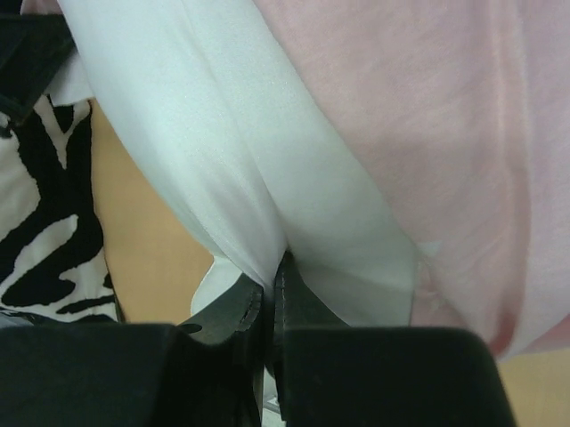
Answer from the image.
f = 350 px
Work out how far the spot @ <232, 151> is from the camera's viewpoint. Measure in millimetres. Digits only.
109
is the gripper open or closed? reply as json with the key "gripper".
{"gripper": "closed"}
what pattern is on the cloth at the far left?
black and white zebra-like stripes
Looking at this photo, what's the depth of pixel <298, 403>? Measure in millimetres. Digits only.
30
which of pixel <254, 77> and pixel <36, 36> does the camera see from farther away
pixel <36, 36>
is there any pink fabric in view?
yes, there's pink fabric on the right side.
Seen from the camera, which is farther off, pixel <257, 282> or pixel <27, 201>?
pixel <27, 201>
